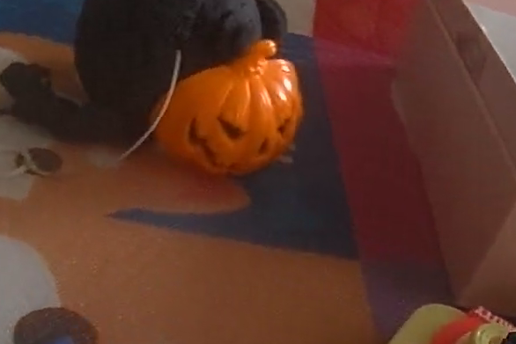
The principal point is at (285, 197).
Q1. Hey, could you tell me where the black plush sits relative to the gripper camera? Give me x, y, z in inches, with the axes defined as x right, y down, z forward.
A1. [-1.5, -2.0, 8.5]

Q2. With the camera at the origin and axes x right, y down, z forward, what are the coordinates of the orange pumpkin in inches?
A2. [-0.7, -0.8, 8.8]

